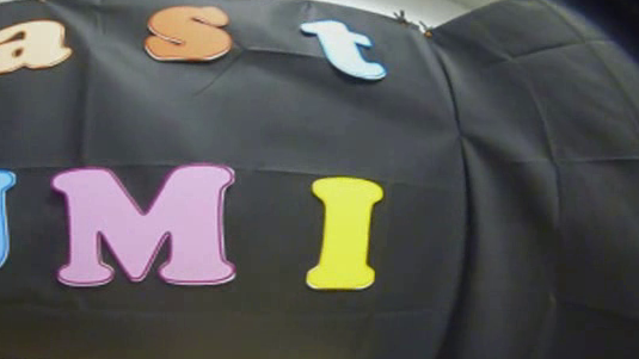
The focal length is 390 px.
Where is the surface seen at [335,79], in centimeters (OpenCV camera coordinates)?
(5.8, -27.7, 92.4)

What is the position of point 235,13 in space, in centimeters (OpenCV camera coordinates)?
(-15.5, -48.8, 88.9)

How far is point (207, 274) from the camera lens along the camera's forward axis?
2.406ft

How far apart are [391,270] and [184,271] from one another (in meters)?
0.486

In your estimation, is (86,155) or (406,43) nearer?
(86,155)

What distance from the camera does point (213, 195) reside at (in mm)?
760

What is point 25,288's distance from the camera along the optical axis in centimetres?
58.8

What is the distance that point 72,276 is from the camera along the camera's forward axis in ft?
2.074

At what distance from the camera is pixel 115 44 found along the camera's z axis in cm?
75.8

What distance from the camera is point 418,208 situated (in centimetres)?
94.1

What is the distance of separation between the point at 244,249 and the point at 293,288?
146 millimetres

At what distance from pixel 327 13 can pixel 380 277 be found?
0.777 m

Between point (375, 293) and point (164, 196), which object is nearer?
point (164, 196)

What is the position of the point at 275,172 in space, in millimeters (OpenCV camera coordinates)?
(-94, -16, 818)

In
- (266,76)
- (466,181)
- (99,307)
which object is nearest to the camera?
(99,307)

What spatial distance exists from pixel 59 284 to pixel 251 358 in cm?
47.9

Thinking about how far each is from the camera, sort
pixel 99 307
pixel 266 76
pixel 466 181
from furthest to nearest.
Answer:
pixel 466 181
pixel 266 76
pixel 99 307

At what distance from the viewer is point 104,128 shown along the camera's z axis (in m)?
0.707

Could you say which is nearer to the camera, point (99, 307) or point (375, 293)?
point (99, 307)

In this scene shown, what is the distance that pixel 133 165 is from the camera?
71.6cm

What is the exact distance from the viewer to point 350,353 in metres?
0.846

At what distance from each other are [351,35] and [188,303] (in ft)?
2.900

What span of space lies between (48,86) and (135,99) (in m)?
0.206
